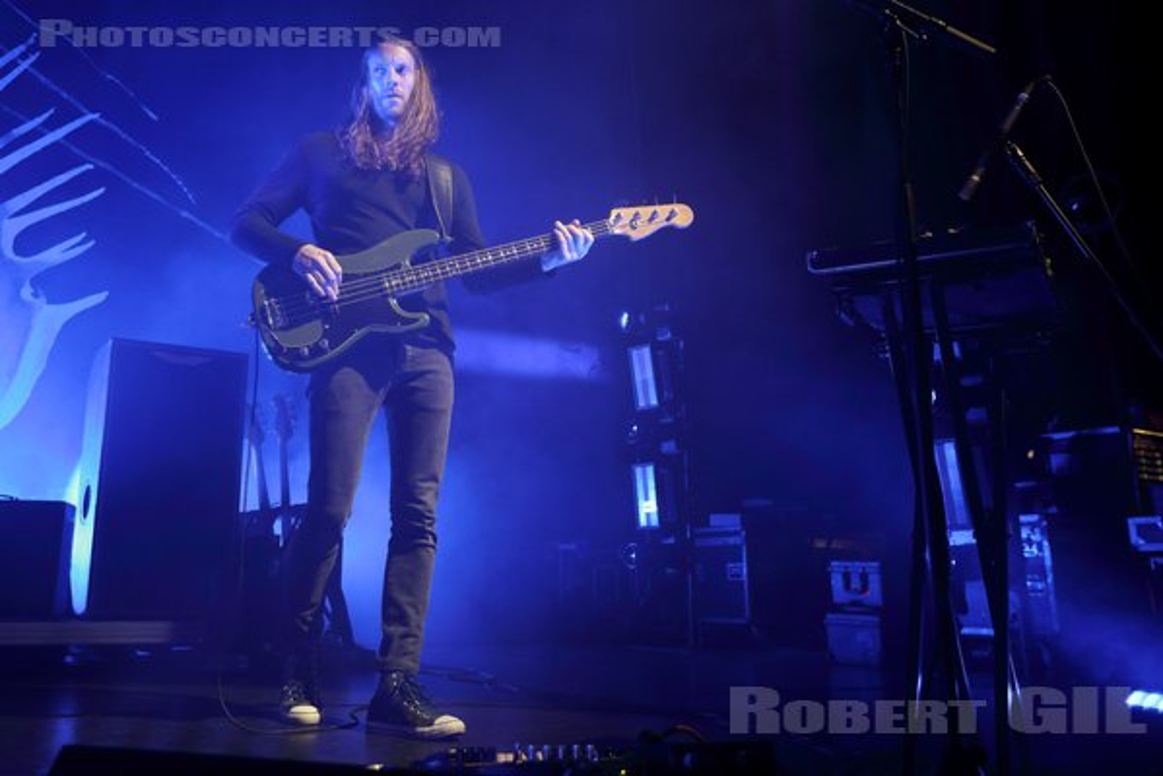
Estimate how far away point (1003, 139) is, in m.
2.267
